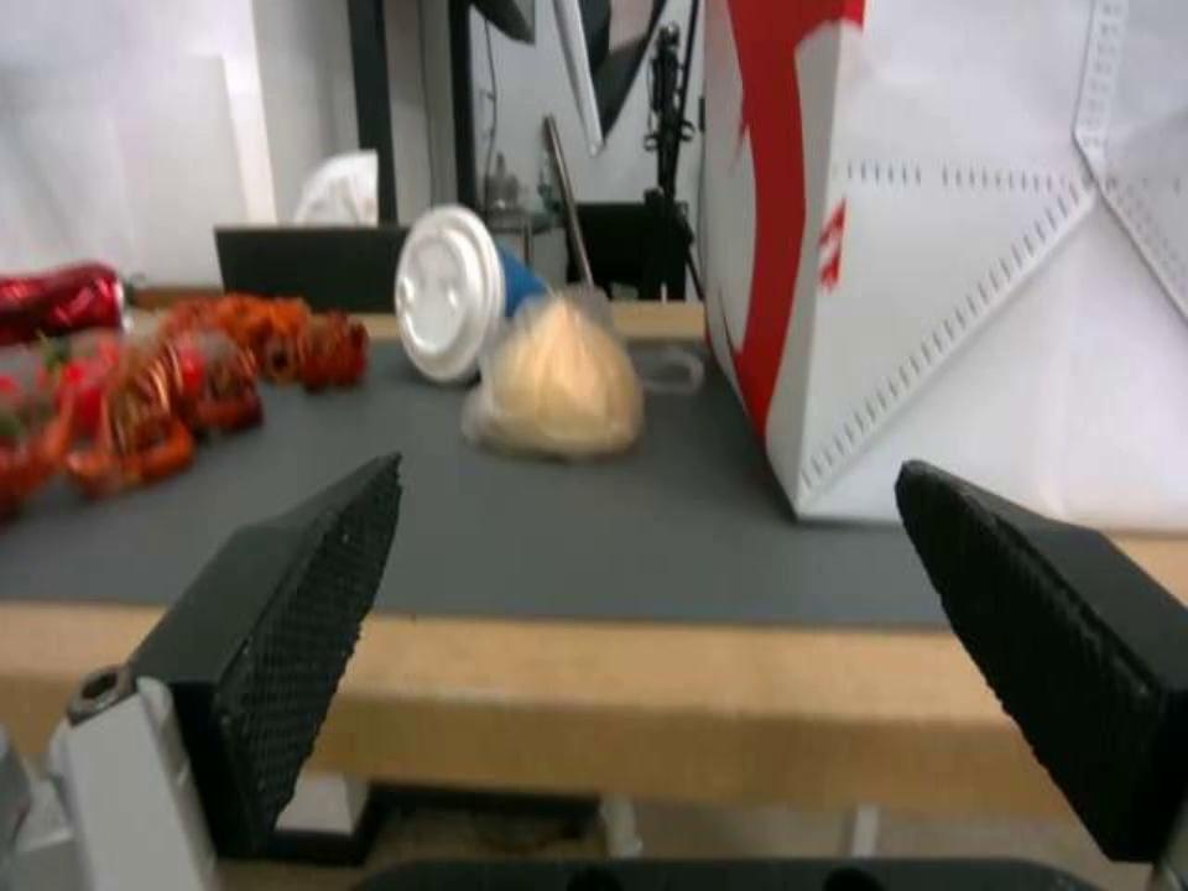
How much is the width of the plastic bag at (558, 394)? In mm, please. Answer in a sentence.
The true width of the plastic bag at (558, 394) is 78 mm.

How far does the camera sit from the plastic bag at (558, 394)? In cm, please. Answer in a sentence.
The plastic bag at (558, 394) is at a depth of 27.7 cm.

